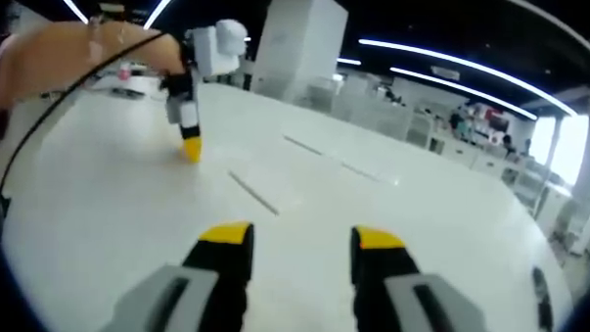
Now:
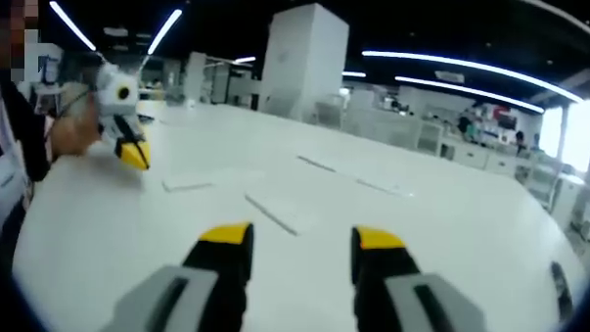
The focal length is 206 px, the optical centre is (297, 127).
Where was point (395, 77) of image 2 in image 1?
[390, 68]
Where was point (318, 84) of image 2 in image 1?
[312, 68]
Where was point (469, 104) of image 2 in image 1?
[462, 102]
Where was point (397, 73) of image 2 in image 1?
[393, 65]
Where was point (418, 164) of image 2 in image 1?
[407, 155]
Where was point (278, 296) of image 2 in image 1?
hidden
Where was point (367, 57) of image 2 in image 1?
[363, 45]
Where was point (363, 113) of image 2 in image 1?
[355, 100]
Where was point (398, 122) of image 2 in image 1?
[389, 112]
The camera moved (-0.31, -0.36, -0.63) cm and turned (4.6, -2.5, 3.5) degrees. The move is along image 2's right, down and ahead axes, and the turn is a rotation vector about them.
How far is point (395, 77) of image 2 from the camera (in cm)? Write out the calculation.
Match in image 1: (390, 68)
Lens distortion: too large to triangulate
Estimated depth ~ 456.1 cm
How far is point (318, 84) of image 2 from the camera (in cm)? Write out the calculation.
Match in image 1: (312, 68)
Lens distortion: small
Corrected for the turn = (312, 68) rotated by (-4.6, 2.5, -3.5) degrees = (318, 84)
Shift in x = 318 - 318 = 0 px, too small to triangulate
Estimated depth ~ 321.3 cm
